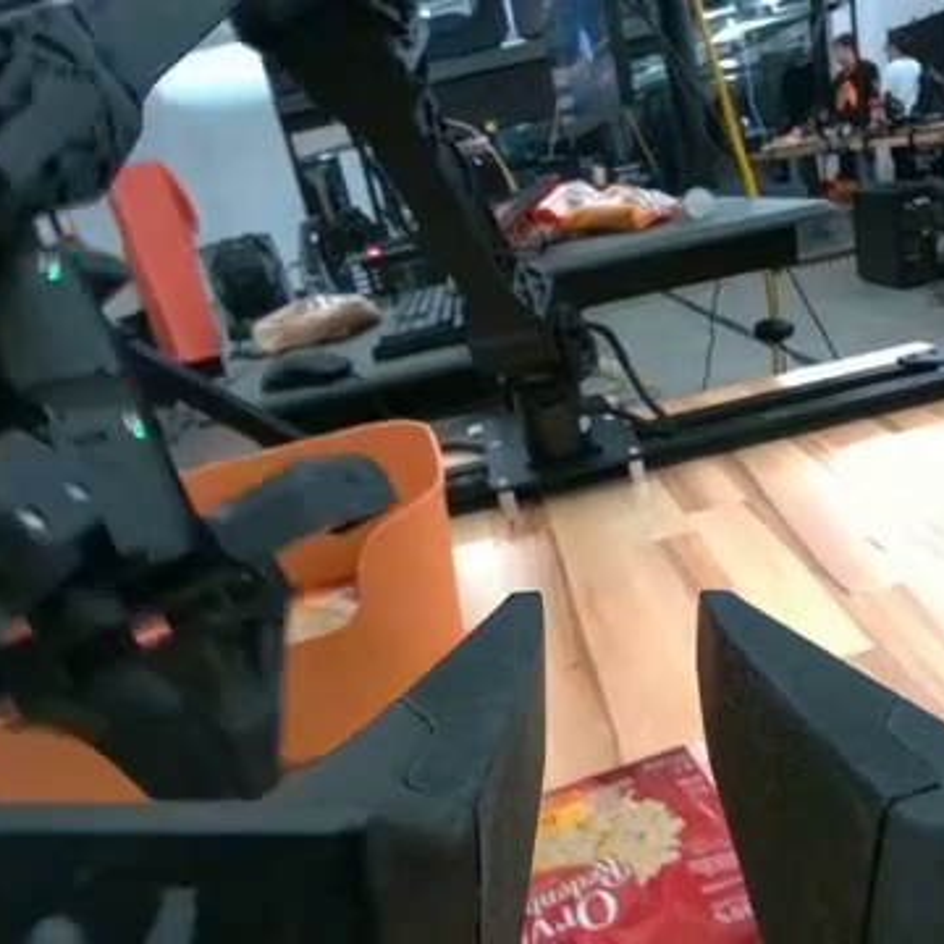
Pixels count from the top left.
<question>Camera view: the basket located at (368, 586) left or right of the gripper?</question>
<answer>Left</answer>
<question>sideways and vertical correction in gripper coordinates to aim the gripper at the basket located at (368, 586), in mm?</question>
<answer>93 mm left / 125 mm down</answer>
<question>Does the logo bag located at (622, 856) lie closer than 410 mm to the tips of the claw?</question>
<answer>Yes</answer>
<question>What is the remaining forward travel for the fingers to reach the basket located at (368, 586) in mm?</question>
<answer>244 mm</answer>
